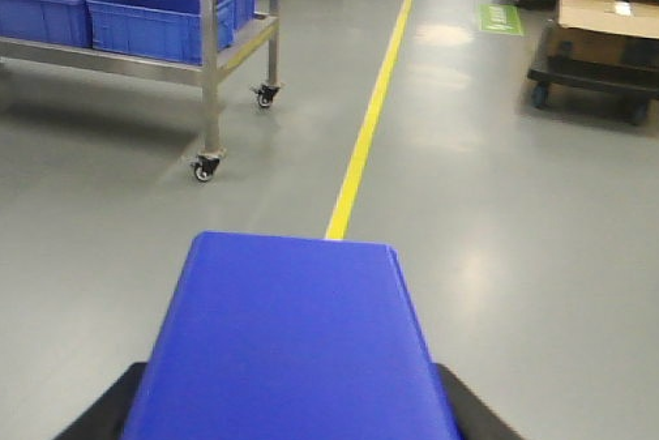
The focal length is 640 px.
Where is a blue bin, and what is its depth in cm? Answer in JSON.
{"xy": [287, 334], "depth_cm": 11.2}
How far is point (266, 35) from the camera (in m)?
2.537
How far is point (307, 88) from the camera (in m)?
3.045
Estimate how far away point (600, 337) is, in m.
1.687
